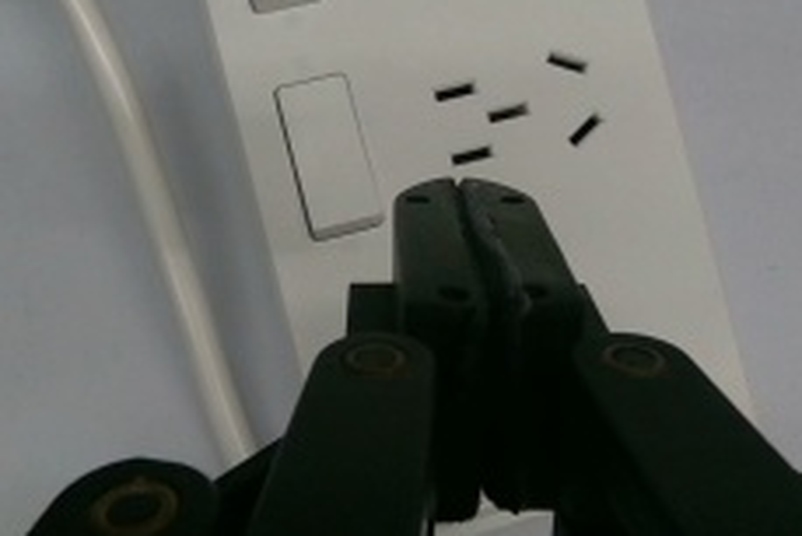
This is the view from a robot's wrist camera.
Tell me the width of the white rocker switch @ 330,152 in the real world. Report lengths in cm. around 1.4 cm
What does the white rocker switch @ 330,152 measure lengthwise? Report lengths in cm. around 2.9 cm
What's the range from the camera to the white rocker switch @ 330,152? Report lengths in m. around 0.140 m
